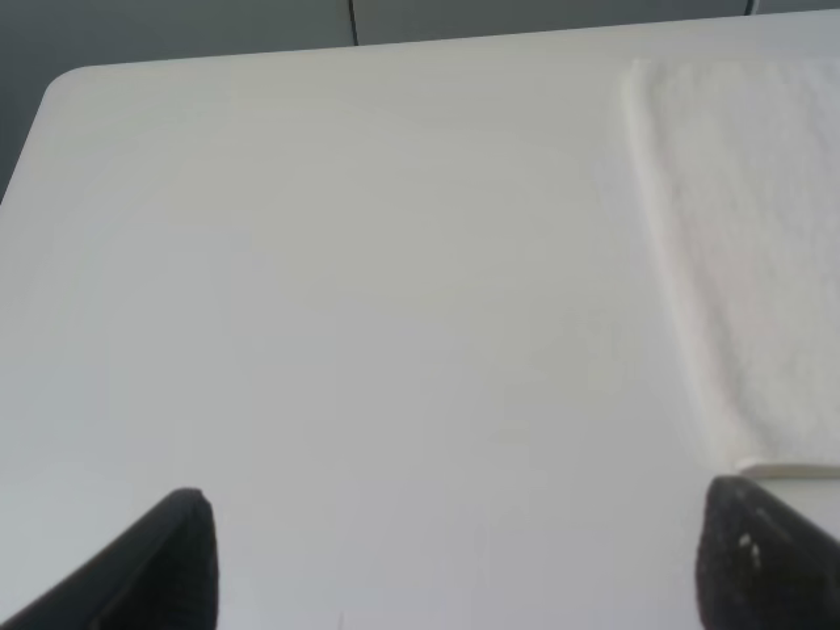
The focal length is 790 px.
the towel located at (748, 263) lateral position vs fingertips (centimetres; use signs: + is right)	18.8
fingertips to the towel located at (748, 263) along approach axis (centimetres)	34.4
